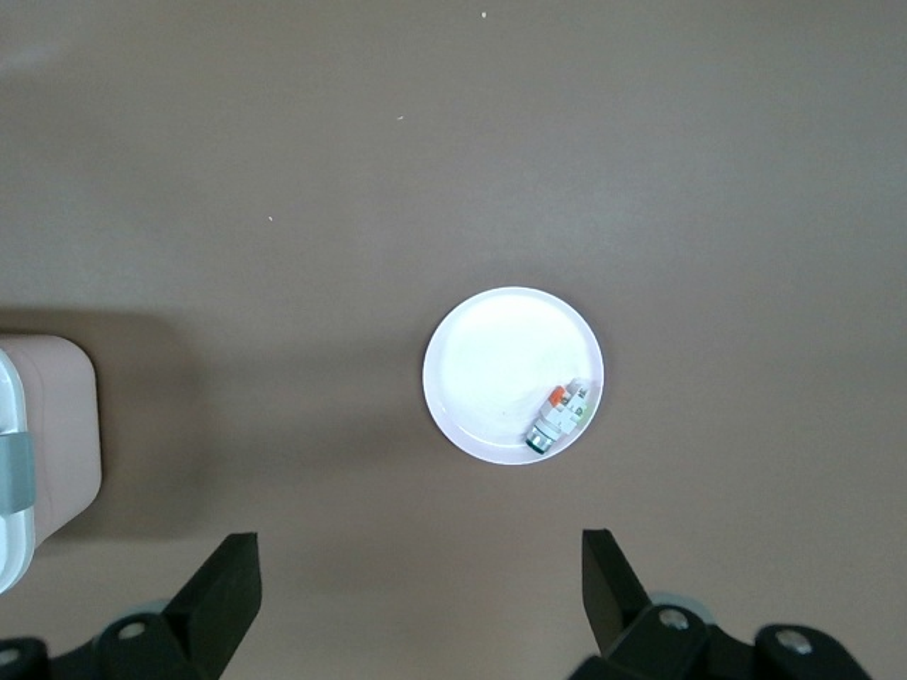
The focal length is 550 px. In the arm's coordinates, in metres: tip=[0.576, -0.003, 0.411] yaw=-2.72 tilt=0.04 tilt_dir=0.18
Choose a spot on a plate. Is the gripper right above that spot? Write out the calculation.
Plate: pixel (515, 343)
Where the gripper would land: (459, 357)
Gap right in the picture: about 0.058 m
Gap up in the picture: about 0.015 m
Picture right, in the arm's axes = (cos(yaw), sin(yaw)) = (cos(-2.72), sin(-2.72)) = (-0.912, -0.409)
Picture up, in the arm's axes = (-sin(yaw), cos(yaw)) = (0.409, -0.912)
Move = gap right * picture right + gap up * picture up = 0.058 * (-0.912, -0.409) + 0.015 * (0.409, -0.912) = (-0.047, -0.037) m
New position = tip + move = (0.576, -0.003) + (-0.047, -0.037) = (0.529, -0.040) m
Length of the move = sqrt((-0.047)^2 + (-0.037)^2) = 0.060 m
Lined up (within 0.02 m)? 0.060 >= 0.02, so no
